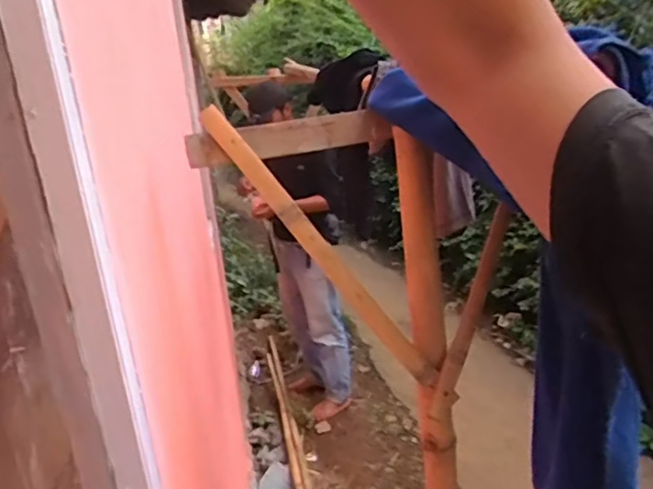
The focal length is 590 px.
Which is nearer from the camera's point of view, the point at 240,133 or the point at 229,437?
the point at 240,133

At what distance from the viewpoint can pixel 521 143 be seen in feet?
0.944

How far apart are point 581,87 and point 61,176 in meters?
0.357

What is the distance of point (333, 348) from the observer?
2671 millimetres

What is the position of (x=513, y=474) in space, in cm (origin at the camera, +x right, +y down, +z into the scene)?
(74.6, 92.1, 236.8)

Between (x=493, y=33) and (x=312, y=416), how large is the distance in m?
2.491

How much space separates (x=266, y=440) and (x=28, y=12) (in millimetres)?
2282

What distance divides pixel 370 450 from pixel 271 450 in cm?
40.9

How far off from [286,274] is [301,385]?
1.882 ft

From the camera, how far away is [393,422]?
2.607 metres

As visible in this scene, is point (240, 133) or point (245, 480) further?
point (245, 480)

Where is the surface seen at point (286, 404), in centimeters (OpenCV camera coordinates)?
(-18.2, 72.5, 267.7)

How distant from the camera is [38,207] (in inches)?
17.23

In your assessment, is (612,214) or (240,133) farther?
(240,133)

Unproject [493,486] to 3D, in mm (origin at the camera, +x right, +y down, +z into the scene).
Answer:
(651, 942, 2302)

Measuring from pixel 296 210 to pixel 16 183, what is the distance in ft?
1.515

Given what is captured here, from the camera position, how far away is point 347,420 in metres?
2.606

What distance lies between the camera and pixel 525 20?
285 millimetres

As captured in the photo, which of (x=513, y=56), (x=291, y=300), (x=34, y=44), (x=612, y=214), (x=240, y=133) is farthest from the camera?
(x=291, y=300)

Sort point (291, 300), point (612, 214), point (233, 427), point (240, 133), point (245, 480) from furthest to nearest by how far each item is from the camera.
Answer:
point (291, 300) → point (233, 427) → point (245, 480) → point (240, 133) → point (612, 214)

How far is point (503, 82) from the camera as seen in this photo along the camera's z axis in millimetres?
291

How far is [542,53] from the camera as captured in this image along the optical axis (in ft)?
0.929

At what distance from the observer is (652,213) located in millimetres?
253
